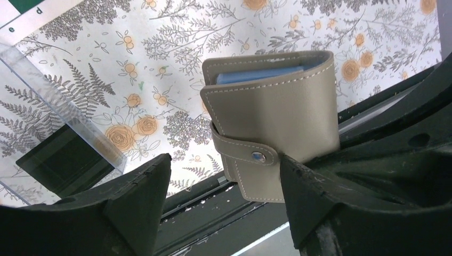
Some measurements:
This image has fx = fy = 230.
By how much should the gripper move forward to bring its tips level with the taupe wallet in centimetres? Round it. about 1 centimeter
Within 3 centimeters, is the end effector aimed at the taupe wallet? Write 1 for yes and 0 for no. 0
